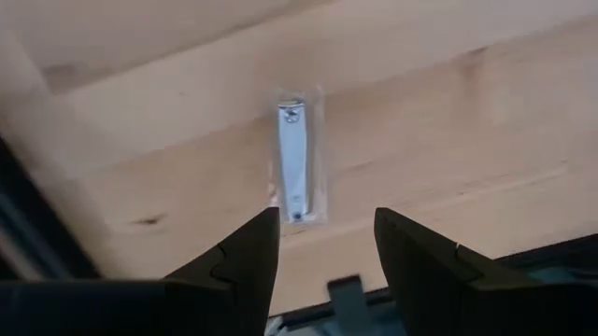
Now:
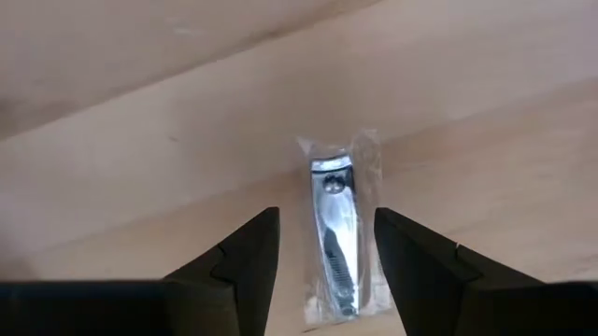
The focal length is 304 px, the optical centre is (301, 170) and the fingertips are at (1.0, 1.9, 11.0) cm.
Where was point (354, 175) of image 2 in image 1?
[306, 111]
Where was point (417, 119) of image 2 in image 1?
[349, 79]
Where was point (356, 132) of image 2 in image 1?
[309, 86]
